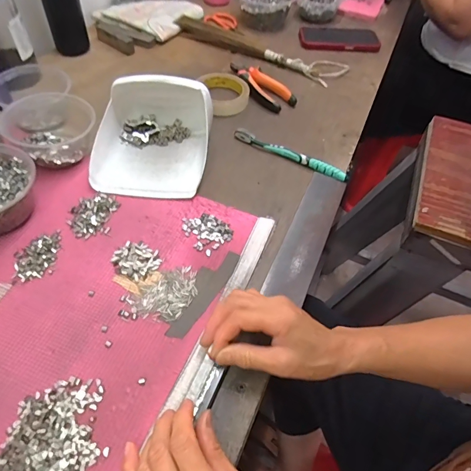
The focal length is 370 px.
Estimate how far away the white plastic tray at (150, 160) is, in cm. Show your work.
Opposite edges: (94, 139), (209, 139)
Real size across the view ≈ 15.8 cm
Size in pixels = 209 - 94 = 115 px
Depth = focal length × real size / size in pixels = 370 × 15.8 / 115 = 50.8 cm
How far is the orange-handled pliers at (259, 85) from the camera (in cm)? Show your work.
Opposite edges: (230, 64), (294, 107)
Real size across the view ≈ 13.7 cm
Size in pixels = √((294 - 230)² + (107 - 64)²) = 77 px
Depth = focal length × real size / size in pixels = 370 × 13.7 / 77 = 65.8 cm
